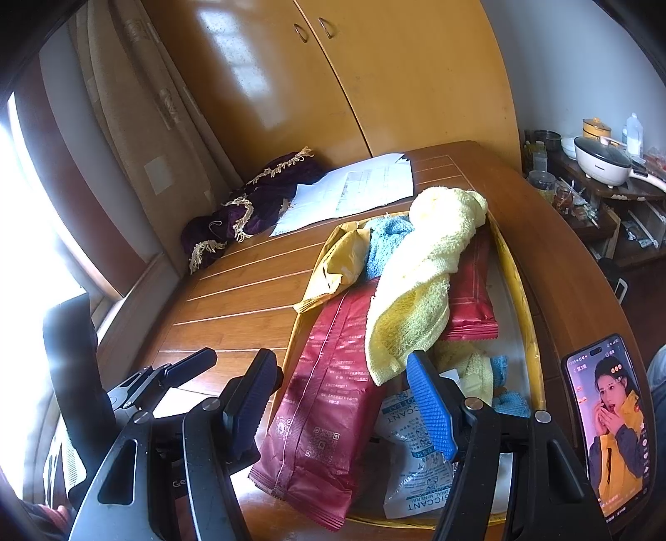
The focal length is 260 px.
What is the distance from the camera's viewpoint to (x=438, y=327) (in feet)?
0.462

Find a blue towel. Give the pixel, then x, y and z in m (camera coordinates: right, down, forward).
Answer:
[386,241], at (0.040, -0.038, 0.209)

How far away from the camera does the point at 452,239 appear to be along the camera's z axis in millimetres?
175

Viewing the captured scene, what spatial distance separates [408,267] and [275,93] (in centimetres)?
65.5

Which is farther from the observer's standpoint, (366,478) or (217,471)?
(366,478)

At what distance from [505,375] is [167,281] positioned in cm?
67.6

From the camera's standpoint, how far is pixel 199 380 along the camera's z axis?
28.9 cm

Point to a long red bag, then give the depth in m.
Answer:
(328, 387), 0.150 m

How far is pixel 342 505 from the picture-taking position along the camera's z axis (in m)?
0.096

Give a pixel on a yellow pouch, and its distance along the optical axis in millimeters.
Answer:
[341, 258], 207 millimeters

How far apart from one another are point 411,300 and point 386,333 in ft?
0.082

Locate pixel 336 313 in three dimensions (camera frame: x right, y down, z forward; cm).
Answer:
(-0.2, 2.0, 19.4)

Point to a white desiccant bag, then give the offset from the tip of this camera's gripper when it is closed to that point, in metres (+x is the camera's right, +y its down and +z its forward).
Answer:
[411,457], offset (0.041, 0.062, -0.009)

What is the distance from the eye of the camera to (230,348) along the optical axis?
31.1 centimetres

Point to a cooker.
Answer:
(600, 162)

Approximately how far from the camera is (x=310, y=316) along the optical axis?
236 mm

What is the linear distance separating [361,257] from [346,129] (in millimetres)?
537

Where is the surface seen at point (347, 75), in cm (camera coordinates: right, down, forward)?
(2.0, -51.0, 46.6)

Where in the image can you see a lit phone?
[607,424]

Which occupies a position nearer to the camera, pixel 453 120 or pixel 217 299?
pixel 217 299

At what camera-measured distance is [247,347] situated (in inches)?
11.85

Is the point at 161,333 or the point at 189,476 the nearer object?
the point at 189,476

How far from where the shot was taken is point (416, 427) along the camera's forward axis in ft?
0.414
